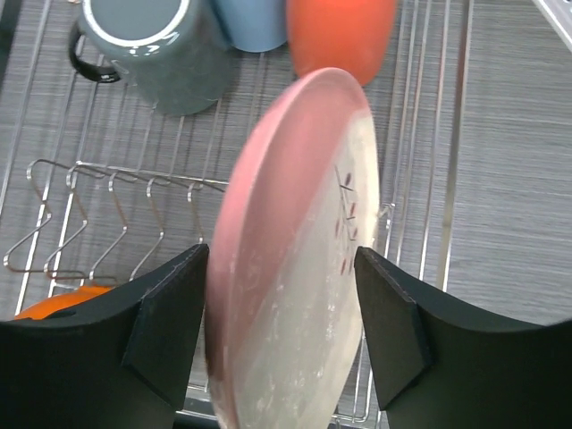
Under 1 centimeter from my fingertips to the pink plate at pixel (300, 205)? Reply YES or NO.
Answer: NO
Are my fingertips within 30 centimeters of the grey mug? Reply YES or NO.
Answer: YES
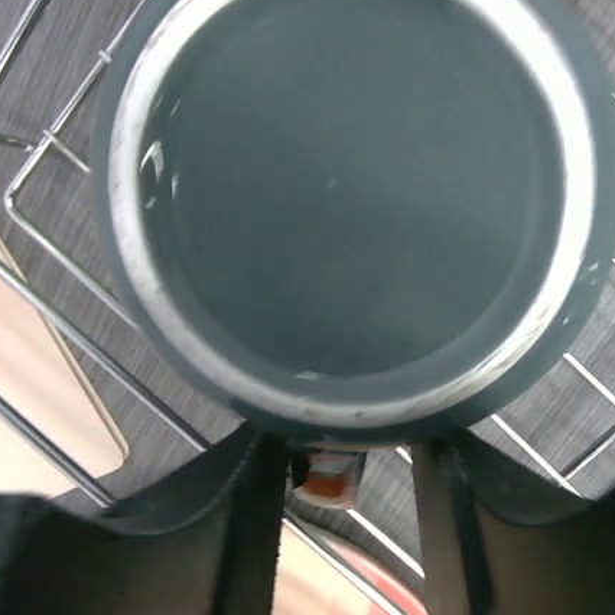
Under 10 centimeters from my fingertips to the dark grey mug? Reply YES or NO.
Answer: YES
